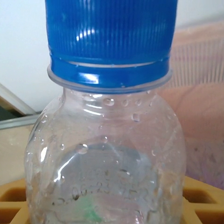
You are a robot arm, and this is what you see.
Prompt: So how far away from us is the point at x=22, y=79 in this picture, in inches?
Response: 25.5 inches.

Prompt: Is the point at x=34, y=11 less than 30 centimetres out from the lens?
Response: Nope.

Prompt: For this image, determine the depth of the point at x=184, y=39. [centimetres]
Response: 23.0 centimetres.

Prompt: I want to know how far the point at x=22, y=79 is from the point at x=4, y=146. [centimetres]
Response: 27.0 centimetres.

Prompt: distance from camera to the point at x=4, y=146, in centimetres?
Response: 69.1 centimetres.

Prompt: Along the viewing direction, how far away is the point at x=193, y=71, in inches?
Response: 10.3 inches.

